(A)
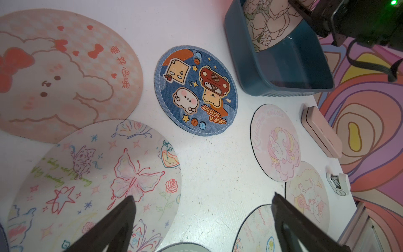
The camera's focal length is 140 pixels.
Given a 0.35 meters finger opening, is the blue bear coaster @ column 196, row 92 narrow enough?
yes
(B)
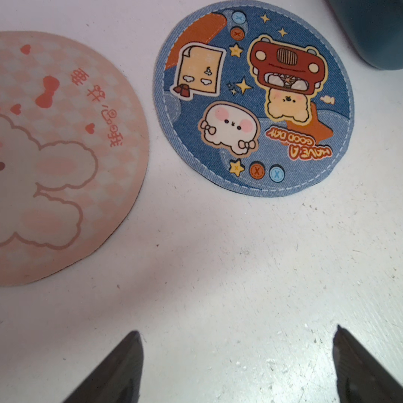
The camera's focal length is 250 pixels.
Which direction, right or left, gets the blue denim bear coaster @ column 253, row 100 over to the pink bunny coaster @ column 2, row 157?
left
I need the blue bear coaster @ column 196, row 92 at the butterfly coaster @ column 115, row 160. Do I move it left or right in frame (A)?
left
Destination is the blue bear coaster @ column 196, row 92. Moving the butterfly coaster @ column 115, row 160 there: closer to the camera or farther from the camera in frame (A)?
farther
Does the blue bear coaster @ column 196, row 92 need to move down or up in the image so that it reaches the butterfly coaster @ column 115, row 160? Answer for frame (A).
down
